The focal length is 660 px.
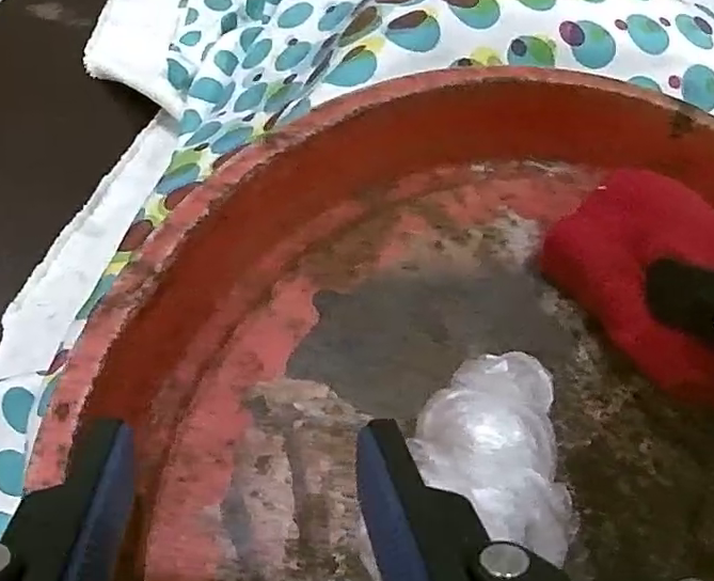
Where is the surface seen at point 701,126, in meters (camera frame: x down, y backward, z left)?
(-0.059, -0.221, -0.134)

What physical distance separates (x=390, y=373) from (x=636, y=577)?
102 millimetres

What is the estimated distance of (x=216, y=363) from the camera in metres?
0.186

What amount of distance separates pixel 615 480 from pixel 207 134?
26.6 cm

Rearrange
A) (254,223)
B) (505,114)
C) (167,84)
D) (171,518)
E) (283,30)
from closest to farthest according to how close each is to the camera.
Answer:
(171,518)
(254,223)
(505,114)
(283,30)
(167,84)

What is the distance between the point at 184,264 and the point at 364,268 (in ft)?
0.198

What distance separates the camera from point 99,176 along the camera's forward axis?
1.258ft

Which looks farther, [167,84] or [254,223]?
[167,84]

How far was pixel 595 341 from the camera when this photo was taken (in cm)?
21.2

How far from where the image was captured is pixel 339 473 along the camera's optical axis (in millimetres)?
177

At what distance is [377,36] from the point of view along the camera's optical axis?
0.267 metres

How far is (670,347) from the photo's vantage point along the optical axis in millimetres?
185

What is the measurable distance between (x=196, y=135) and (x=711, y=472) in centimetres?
30.4

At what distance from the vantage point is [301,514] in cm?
16.9

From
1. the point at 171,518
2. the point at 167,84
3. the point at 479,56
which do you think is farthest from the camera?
the point at 167,84

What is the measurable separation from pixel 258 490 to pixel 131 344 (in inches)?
2.05

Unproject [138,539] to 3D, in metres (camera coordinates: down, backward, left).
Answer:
(0.066, -0.155, 0.055)

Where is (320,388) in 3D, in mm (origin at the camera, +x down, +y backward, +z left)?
(28, -188, 10)

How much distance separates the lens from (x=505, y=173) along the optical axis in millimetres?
239

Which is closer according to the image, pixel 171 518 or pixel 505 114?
pixel 171 518

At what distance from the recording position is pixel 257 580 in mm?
158

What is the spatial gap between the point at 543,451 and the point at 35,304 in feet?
0.926

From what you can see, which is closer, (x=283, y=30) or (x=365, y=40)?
(x=365, y=40)
